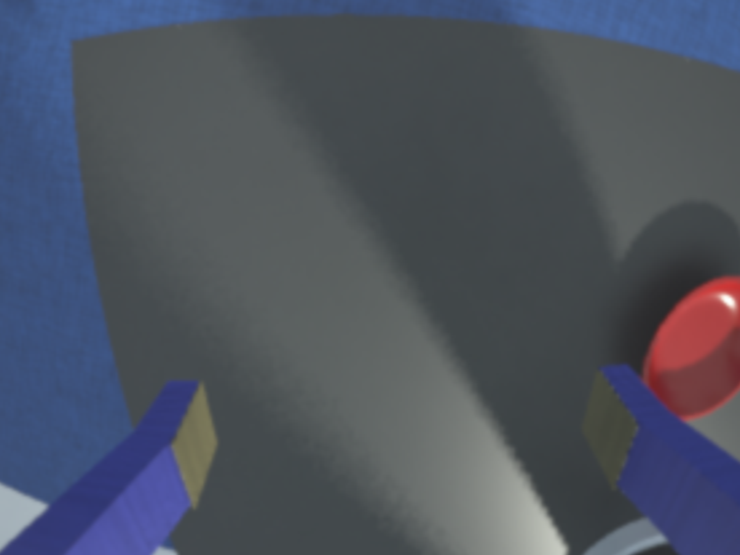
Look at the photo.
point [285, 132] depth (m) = 0.178
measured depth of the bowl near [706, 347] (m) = 0.213
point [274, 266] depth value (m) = 0.199
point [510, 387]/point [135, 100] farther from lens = point [510, 387]
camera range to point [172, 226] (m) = 0.191
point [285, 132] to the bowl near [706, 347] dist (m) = 0.227
